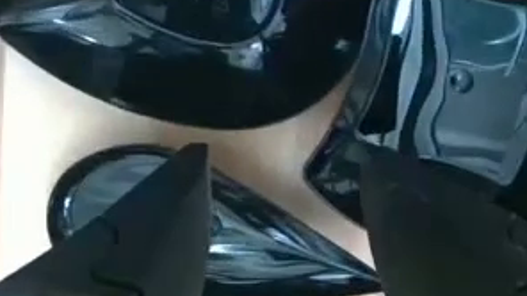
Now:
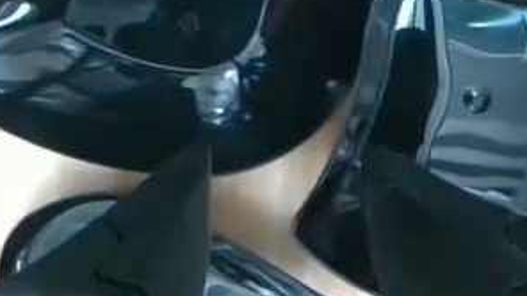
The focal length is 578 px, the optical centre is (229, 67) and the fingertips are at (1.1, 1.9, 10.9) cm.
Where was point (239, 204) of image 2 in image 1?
[258, 154]
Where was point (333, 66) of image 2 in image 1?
[340, 44]
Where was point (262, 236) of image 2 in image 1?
[277, 183]
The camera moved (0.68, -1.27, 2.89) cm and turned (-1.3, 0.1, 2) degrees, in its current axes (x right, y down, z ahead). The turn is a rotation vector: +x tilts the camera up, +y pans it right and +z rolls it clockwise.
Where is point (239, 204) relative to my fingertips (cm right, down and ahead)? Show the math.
In image 1: (258, 154)
Lens distortion: small
Corrected for the turn = (258, 154) rotated by (1.3, -0.1, -2) degrees = (260, 140)
Shift in y = 140 − 204 = -64 px
Pixels from centre = 140 − 67 = 73 px
Depth = (focal length × move down − pixels from centre × move ahead) ÷ shift = (578 × (-1.27) − 73 × 2.89) ÷ (-64) = (-734.06 − 210.97) ÷ (-64) = -945.03 ÷ (-64) = 14.8 cm
Right of the camera = (x − centre x) × depth ÷ focal length = (239 − 229) × 14.8 ÷ 578 = 0.3 cm
Down from the camera = (y − centre y) × depth ÷ focal length = (204 − 67) × 14.8 ÷ 578 = 3.5 cm
From the fingertips = (right, down, depth) − fingertips = (0.3, 3.5, 14.8) − (1.1, 1.9, 10.9) = (-0.8, 1.6, 3.9) cm
Between the fingers? no
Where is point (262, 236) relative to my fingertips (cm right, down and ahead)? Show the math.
In image 1: (277, 183)
Lens distortion: small
Corrected for the turn = (277, 183) rotated by (1.3, -0.1, -2) degrees = (280, 168)
Shift in y = 168 − 236 = -68 px
Pixels from centre = 168 − 67 = 101 px
Depth = (focal length × move down − pixels from centre × move ahead) ÷ shift = (578 × (-1.27) − 101 × 2.89) ÷ (-68) = (-734.06 − 291.89) ÷ (-68) = -1025.95 ÷ (-68) = 15.1 cm
Right of the camera = (x − centre x) × depth ÷ focal length = (262 − 229) × 15.1 ÷ 578 = 0.9 cm
Down from the camera = (y − centre y) × depth ÷ focal length = (236 − 67) × 15.1 ÷ 578 = 4.4 cm
From the fingertips = (right, down, depth) − fingertips = (0.9, 4.4, 15.1) − (1.1, 1.9, 10.9) = (-0.2, 2.5, 4.2) cm
Between the fingers? no
